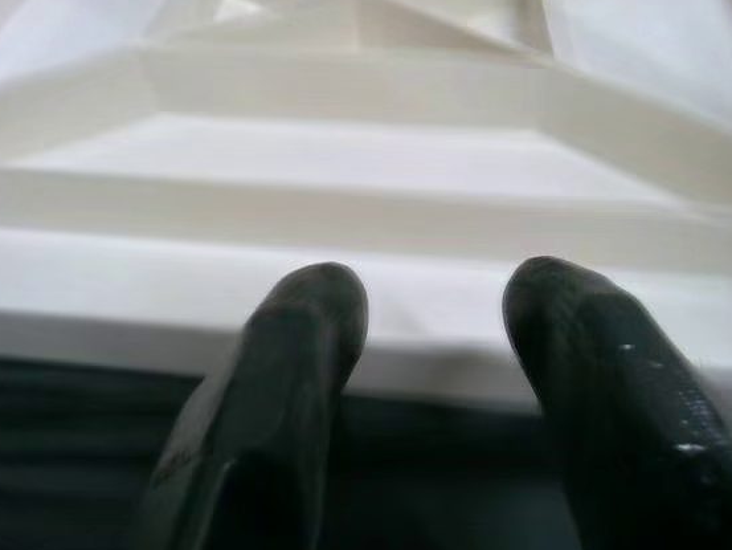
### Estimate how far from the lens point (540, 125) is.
16.7 cm or so.

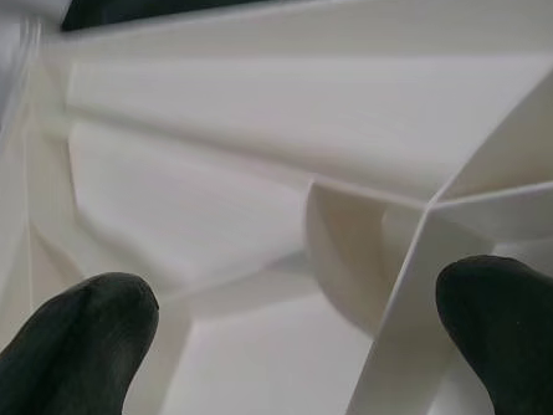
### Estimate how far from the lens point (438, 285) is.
10.2 cm or so.

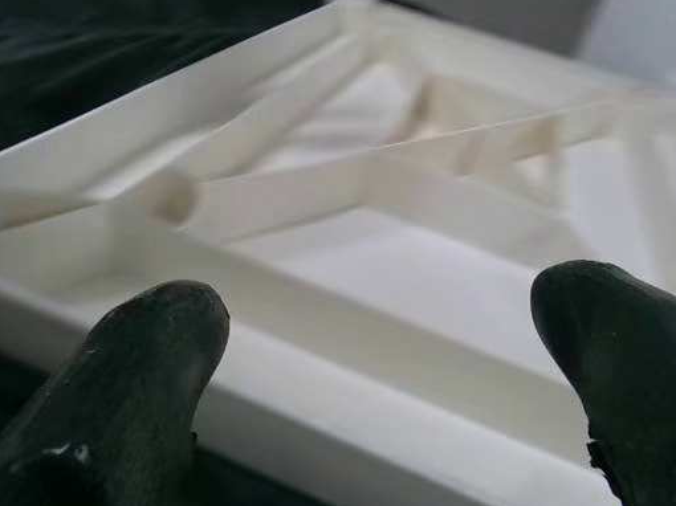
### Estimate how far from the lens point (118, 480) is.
6.1 cm or so.

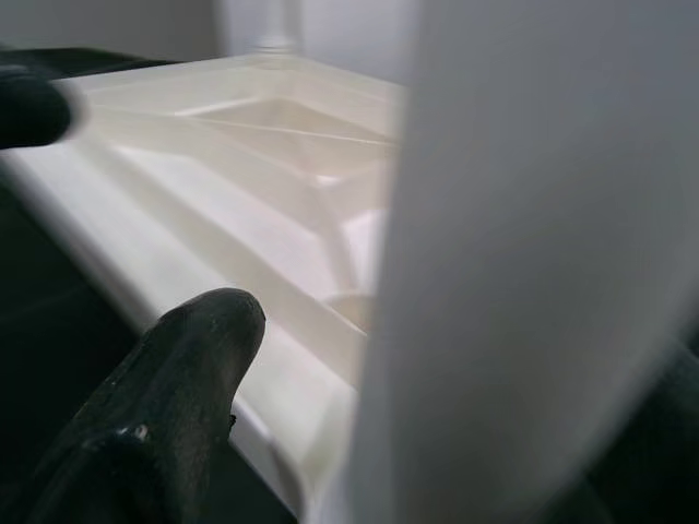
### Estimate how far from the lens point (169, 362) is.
6.3 cm or so.

